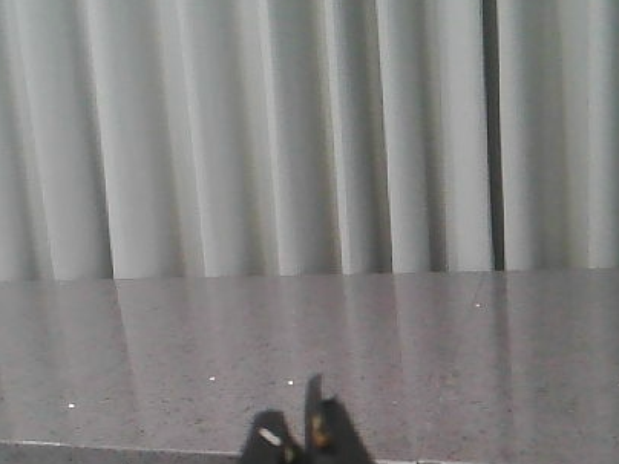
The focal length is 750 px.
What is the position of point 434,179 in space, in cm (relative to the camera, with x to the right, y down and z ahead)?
(19.3, -8.0, 117.5)

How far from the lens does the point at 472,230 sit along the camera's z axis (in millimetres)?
1145

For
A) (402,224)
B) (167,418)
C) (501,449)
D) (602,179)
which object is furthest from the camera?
(402,224)

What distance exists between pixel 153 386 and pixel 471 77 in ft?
2.11

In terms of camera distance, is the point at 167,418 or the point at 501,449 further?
the point at 167,418

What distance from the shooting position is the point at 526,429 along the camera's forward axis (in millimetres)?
585

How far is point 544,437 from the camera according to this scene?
57.1 cm

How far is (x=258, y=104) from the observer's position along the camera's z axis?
1221mm

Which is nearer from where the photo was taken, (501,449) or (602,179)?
(501,449)

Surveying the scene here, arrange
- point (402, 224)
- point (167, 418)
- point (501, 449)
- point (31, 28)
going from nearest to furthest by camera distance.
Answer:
point (501, 449), point (167, 418), point (402, 224), point (31, 28)

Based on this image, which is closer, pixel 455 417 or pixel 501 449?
pixel 501 449

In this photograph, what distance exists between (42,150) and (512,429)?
3.321 feet

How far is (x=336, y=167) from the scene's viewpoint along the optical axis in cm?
119.0

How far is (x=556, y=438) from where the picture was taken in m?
0.57

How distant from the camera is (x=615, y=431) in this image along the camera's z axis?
57.0 centimetres

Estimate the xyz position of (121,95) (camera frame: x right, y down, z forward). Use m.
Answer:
(-0.316, -0.229, 1.274)

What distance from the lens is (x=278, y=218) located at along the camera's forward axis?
122.4 centimetres

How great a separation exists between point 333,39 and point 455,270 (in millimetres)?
396

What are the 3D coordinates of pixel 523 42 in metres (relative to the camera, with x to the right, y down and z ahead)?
(0.297, -0.264, 1.076)

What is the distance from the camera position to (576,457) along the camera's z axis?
21.01 inches

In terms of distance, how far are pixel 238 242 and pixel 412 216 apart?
1.000 ft

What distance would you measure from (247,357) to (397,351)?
6.33 inches

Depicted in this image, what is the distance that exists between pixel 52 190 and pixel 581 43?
0.89m
